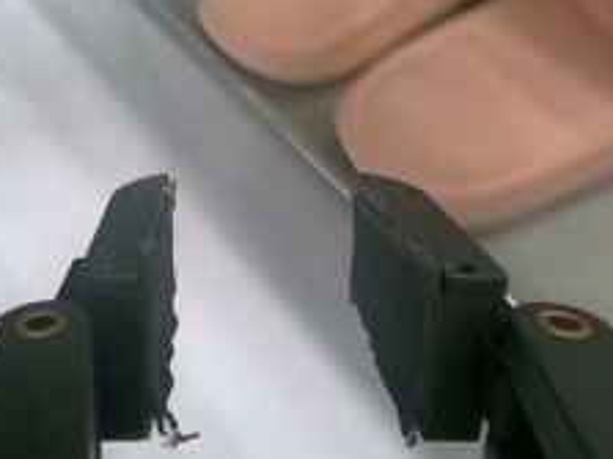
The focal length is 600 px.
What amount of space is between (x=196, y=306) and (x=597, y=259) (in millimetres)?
161

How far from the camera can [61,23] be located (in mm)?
305

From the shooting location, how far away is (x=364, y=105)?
9.93 inches

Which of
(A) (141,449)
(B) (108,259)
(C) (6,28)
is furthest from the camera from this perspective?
(C) (6,28)

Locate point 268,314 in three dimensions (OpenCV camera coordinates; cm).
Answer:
(-1.6, 3.4, 24.3)

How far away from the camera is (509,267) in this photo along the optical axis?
0.834ft

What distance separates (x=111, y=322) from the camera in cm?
7.2

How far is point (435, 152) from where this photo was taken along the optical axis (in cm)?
24.2

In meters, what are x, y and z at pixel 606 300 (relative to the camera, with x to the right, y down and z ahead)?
(0.112, 0.027, 0.250)

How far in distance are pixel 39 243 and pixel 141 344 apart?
0.203 m

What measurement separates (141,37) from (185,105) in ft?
0.175

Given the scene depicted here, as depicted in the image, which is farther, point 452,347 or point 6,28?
point 6,28

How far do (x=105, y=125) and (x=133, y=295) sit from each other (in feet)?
0.749

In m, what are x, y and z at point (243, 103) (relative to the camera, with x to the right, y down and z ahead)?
(-0.031, -0.061, 0.285)

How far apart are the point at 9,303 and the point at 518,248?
211mm

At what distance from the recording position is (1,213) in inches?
10.06

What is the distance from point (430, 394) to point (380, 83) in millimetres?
194

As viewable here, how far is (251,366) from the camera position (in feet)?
0.767

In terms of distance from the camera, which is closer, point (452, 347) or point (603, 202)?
point (452, 347)

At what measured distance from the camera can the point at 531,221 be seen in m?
0.264

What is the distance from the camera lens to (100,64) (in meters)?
0.294

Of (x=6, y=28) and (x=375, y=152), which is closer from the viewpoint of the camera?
(x=375, y=152)

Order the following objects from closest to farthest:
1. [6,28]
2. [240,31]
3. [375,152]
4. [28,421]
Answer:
[28,421]
[375,152]
[240,31]
[6,28]
